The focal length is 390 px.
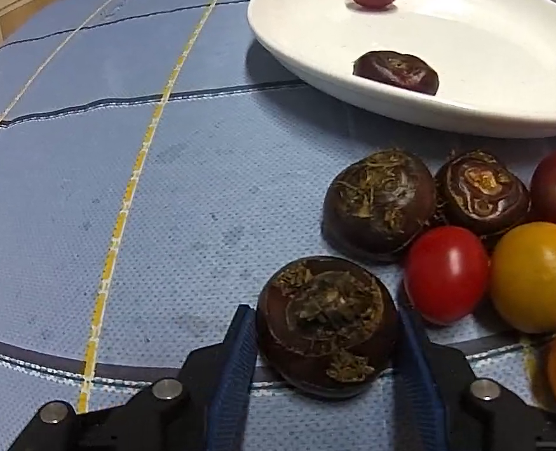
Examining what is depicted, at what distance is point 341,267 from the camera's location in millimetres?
116

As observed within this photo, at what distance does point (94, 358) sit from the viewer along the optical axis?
0.424 feet

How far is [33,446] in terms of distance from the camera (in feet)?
0.191

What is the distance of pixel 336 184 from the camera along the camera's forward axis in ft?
0.464

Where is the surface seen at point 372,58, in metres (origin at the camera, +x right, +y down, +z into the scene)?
(0.043, -0.079, 0.168)

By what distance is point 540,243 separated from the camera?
0.098 metres

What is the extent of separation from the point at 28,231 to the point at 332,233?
0.501ft

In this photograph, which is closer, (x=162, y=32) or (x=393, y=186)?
(x=393, y=186)

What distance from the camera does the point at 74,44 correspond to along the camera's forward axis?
12.46 inches

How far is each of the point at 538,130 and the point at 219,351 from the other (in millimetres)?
152

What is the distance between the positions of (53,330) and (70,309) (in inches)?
0.48

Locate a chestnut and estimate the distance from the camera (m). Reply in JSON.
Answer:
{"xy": [328, 326], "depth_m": 0.103}

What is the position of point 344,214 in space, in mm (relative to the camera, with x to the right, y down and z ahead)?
(23, -4, 133)

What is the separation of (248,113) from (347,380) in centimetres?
15.1

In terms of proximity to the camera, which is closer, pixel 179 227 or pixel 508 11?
pixel 179 227

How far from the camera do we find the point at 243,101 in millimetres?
213

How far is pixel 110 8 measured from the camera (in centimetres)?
37.5
